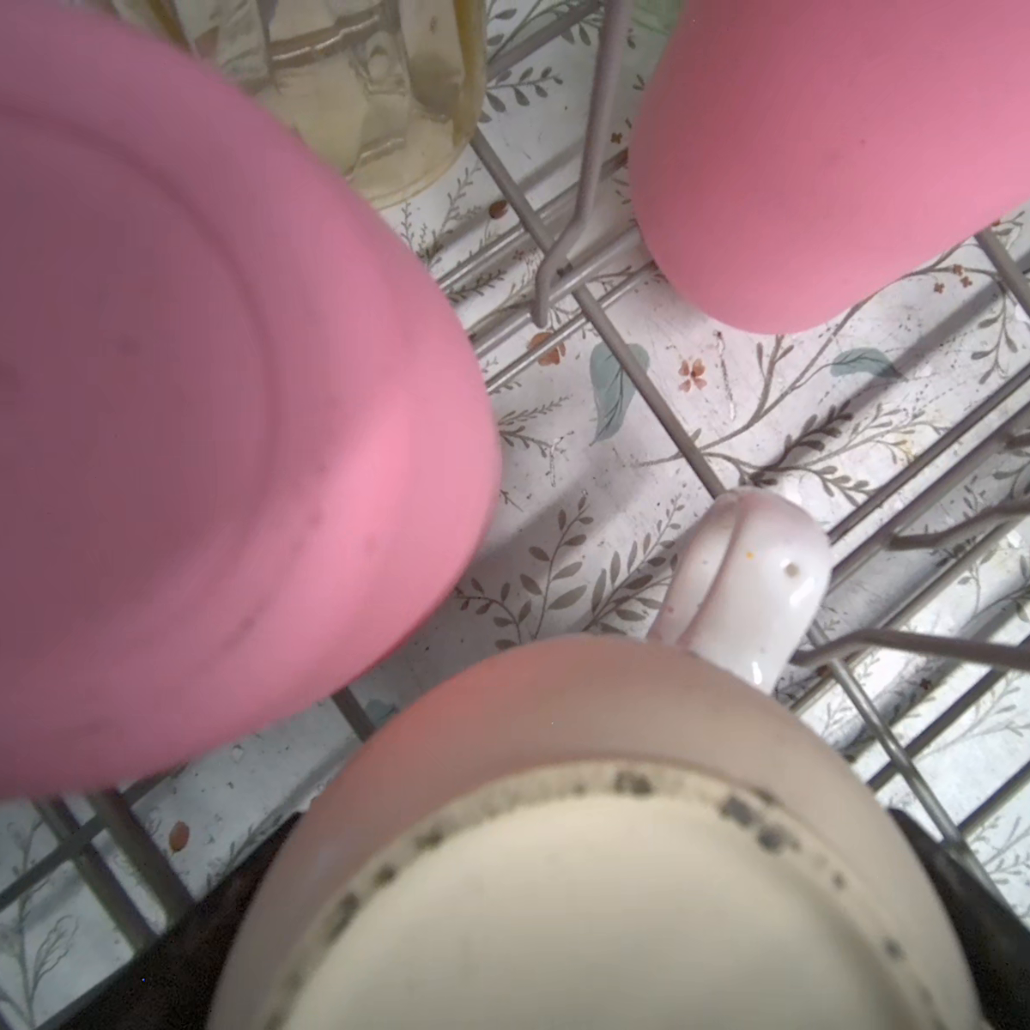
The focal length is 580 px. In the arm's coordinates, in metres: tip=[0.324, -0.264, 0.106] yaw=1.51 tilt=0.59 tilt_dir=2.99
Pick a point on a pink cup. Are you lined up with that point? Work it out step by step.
Pink cup: pixel (138, 463)
Spot straight below the gripper: (570, 722)
Error right in the picture ≈ -0.036 m
Error up in the picture ≈ 0.048 m
Picture right, in the arm's axes = (cos(yaw), sin(yaw)) = (cos(1.51), sin(1.51)) = (0.061, 0.998)
Picture up, in the arm's axes = (-sin(yaw), cos(yaw)) = (-0.998, 0.061)
Move = error right × picture right + error up × picture up = -0.036 × (0.061, 0.998) + 0.048 × (-0.998, 0.061) = (-0.050, -0.033) m
New position = tip + move = (0.324, -0.264) + (-0.050, -0.033) = (0.274, -0.297) m
Length of the move = √((-0.050)² + (-0.033)²) = 0.060 m
Lined up (within 0.02 m)? 0.060 ≥ 0.02, so no
